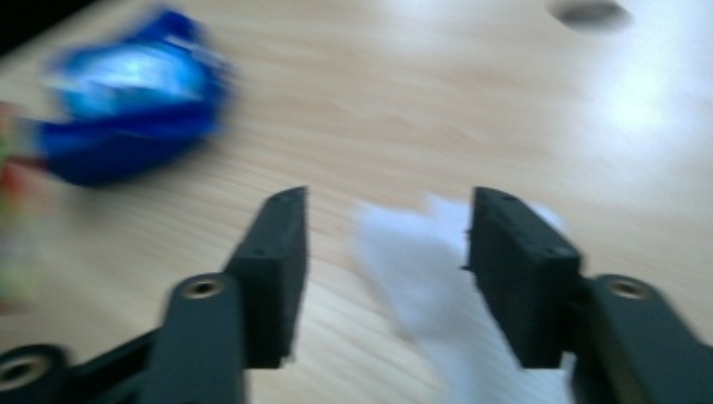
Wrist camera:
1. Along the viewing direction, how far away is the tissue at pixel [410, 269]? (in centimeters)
19.7cm
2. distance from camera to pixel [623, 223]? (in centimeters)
19.2cm
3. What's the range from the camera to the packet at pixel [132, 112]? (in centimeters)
24.3cm
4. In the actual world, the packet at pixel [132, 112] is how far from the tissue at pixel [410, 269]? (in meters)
0.190m
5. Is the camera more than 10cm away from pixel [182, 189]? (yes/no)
yes
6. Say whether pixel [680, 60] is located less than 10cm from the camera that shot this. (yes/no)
no
